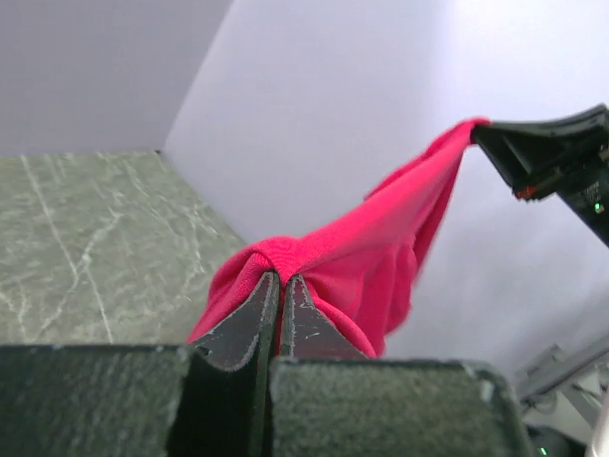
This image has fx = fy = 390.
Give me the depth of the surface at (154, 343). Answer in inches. 23.8in
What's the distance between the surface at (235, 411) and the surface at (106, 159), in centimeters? 95.1cm
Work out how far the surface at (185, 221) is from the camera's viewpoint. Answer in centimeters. 87.8cm
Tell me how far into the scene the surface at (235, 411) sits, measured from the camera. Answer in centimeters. 5.2cm
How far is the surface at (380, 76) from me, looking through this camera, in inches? 30.2in
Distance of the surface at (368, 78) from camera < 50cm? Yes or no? no
